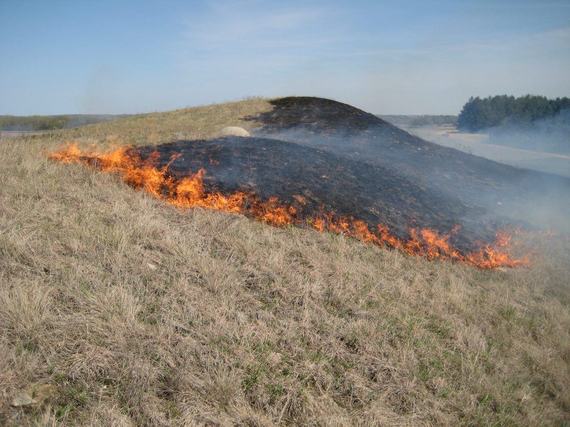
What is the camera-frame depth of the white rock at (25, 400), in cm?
241.6
